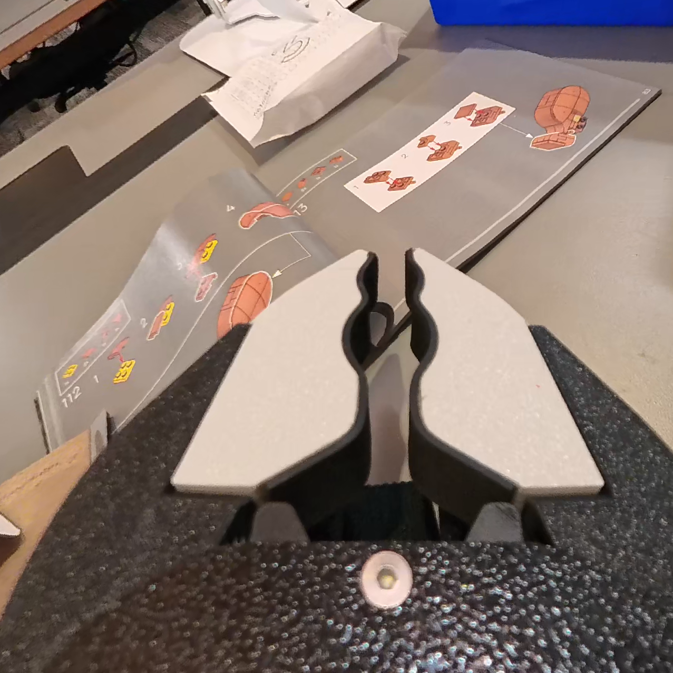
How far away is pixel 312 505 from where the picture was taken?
0.244 feet

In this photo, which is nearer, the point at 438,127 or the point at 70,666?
the point at 70,666

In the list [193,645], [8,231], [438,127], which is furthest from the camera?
[8,231]

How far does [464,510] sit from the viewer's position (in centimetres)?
7.2

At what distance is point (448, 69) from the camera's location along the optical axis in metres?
0.256

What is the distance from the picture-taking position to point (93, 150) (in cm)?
38.6

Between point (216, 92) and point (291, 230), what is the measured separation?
0.212 meters

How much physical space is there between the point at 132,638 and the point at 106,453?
3.1 centimetres

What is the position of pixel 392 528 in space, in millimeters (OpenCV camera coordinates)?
(21, 65, 154)

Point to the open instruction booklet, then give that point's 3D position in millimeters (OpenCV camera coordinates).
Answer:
(462, 168), at (68, -91, 211)

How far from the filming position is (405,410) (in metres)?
0.172

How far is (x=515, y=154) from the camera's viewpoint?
0.203 meters

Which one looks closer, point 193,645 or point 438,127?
point 193,645

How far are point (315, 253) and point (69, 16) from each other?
59.29 inches

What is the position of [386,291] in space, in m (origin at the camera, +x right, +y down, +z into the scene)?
(0.024, -0.022, 0.191)

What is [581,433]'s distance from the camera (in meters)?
0.068

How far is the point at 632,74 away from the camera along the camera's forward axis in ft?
0.647

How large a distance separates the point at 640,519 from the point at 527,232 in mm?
154
